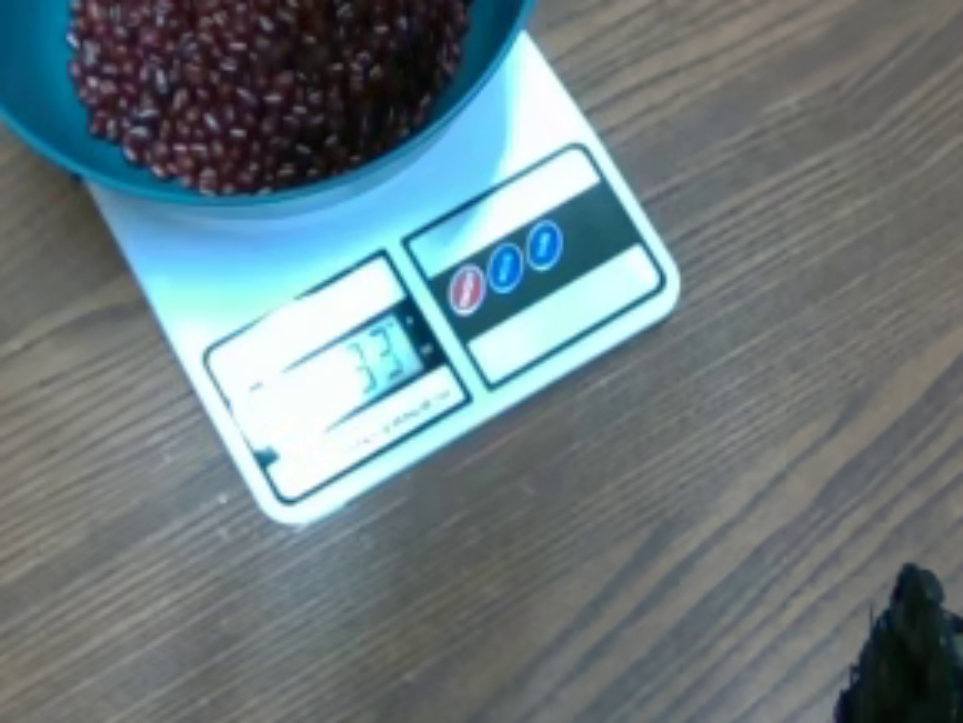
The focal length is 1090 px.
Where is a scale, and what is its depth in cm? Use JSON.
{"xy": [378, 314], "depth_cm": 34.3}
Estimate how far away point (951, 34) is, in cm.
37.7
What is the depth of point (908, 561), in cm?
33.2
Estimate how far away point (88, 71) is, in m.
0.336
